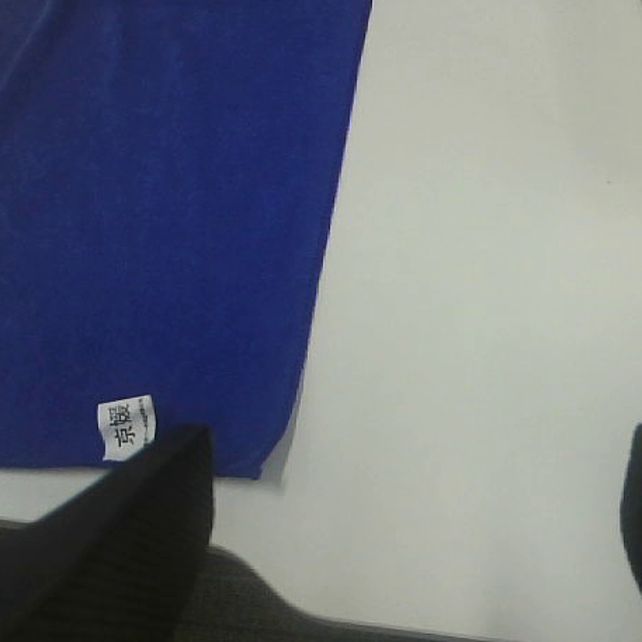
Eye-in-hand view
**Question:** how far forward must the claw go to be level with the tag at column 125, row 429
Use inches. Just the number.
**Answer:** 7.8

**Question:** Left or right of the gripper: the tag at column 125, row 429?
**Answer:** left

